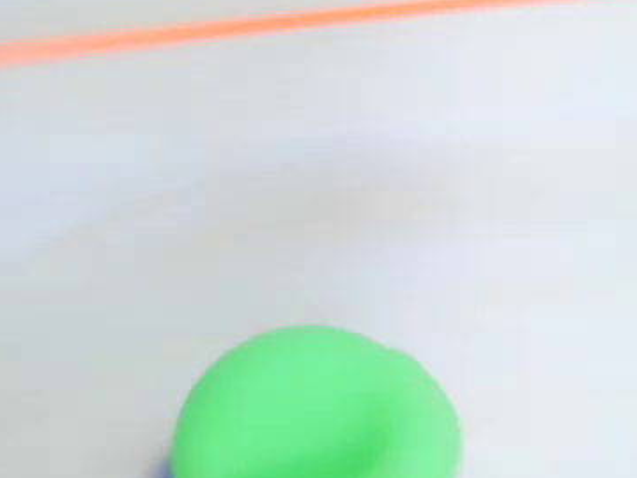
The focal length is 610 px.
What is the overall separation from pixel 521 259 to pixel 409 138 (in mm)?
77

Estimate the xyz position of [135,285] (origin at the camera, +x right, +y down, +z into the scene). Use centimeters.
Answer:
(-8.3, 2.1, 27.0)

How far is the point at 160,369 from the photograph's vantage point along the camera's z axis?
25.3 cm

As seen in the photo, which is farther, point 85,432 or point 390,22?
point 390,22

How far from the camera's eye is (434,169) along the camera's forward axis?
0.301m

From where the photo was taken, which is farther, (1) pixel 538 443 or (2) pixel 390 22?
(2) pixel 390 22

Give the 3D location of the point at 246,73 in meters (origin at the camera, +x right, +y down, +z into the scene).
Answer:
(-0.037, -0.083, 0.320)

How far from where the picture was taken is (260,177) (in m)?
0.296

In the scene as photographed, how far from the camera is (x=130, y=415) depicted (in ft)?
0.797

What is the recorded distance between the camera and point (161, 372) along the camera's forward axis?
9.91 inches

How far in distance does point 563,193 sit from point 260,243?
0.140 metres

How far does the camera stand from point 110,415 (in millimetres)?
243

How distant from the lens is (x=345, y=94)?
31.7 centimetres

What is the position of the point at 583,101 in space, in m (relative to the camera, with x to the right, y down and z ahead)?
(0.125, -0.064, 0.321)

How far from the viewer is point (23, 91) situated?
0.304m

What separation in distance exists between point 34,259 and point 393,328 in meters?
0.165

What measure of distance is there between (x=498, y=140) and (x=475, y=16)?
73mm

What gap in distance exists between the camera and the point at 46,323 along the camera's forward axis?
26.0 centimetres

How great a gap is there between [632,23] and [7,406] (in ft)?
1.147

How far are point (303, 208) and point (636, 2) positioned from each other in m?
0.202
